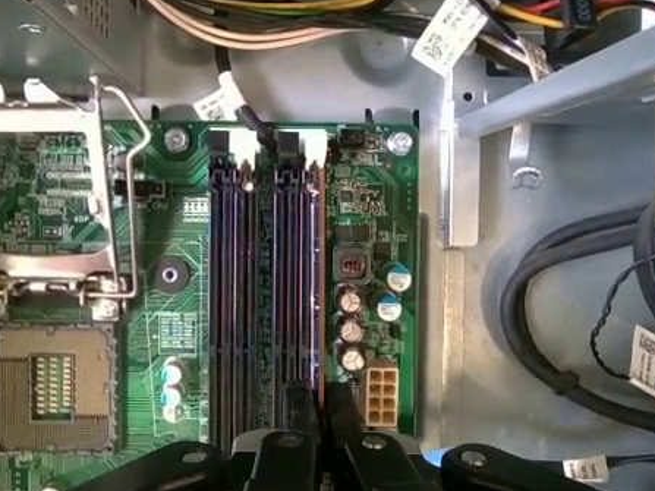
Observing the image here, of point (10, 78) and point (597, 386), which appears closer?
point (10, 78)

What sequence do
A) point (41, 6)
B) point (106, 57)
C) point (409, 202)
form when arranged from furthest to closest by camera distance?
point (409, 202) → point (106, 57) → point (41, 6)

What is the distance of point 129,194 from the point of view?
16.4cm

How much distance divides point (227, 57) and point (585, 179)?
0.131 meters

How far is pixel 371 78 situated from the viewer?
0.646 feet

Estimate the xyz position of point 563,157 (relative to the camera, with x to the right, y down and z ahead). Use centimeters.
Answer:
(8.2, -3.1, 20.8)

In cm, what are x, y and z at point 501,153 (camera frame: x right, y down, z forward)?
(6.0, -3.2, 20.5)

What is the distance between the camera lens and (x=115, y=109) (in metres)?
0.177

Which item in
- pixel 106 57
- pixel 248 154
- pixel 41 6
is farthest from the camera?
pixel 248 154

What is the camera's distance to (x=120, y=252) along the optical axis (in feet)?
0.580

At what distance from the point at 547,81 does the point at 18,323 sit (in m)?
0.167

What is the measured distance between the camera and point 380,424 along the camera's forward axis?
0.594 feet

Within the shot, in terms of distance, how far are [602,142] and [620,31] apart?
0.038m

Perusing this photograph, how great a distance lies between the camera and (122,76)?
161 millimetres

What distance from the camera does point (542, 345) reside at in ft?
0.700

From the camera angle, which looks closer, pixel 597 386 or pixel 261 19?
pixel 261 19

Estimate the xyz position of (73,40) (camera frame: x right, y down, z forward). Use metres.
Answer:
(-0.057, -0.046, 0.123)

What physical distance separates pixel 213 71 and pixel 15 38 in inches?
3.07

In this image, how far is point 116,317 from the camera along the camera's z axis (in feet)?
0.596

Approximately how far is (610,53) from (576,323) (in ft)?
0.418

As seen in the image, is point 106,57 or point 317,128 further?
point 317,128

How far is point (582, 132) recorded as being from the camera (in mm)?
208

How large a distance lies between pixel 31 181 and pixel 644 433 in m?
0.227
